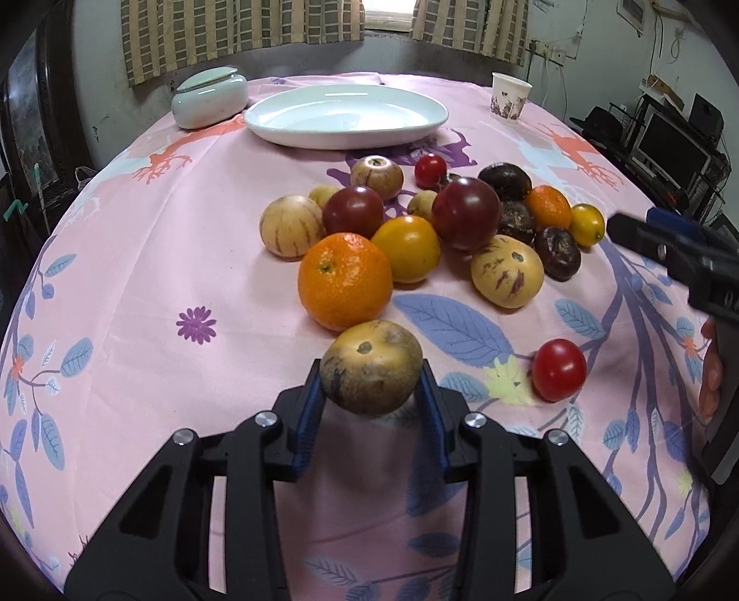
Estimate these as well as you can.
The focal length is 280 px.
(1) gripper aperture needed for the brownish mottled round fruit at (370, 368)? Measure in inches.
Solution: 1.4 inches.
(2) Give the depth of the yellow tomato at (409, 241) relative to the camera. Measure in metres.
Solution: 0.148 metres.
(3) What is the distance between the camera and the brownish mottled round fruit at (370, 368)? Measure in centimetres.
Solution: 9.6 centimetres.
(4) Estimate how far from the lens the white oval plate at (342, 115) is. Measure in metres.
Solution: 0.334 metres.
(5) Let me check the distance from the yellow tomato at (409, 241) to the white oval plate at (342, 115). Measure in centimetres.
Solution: 29.0 centimetres.
